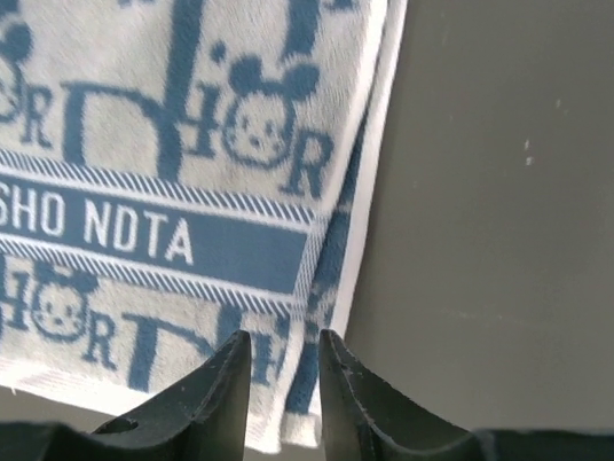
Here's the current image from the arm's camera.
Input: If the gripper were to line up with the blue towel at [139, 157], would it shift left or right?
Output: Confirmed: left.
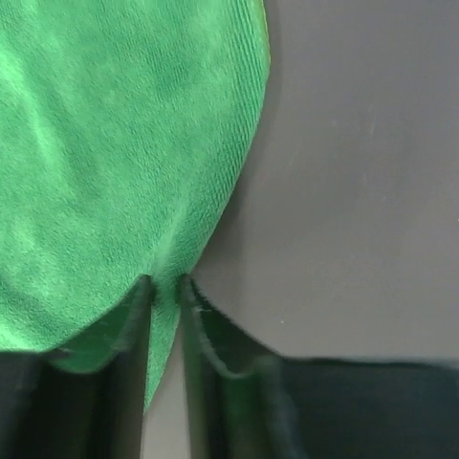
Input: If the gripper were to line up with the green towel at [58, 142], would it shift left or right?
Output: Confirmed: left.
